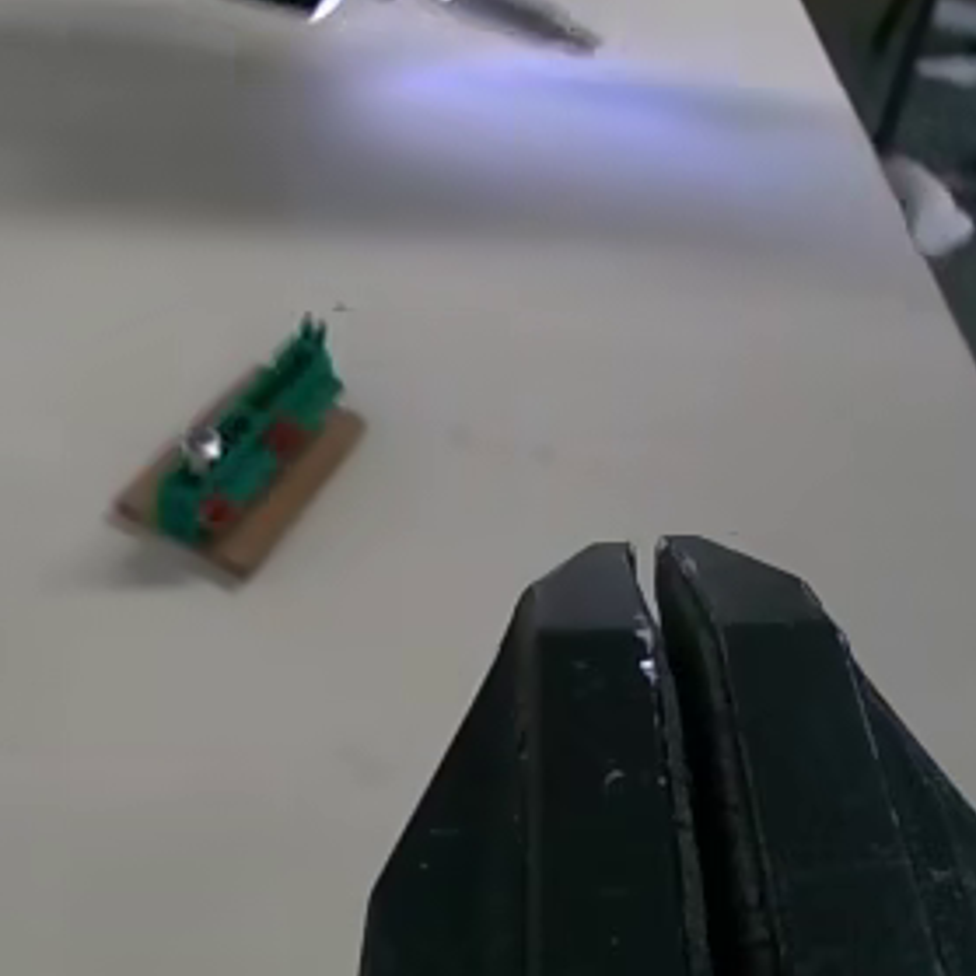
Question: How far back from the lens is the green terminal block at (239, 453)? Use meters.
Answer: 0.235

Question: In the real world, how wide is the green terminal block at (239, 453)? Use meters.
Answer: 0.015

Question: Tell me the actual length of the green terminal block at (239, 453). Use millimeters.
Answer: 43

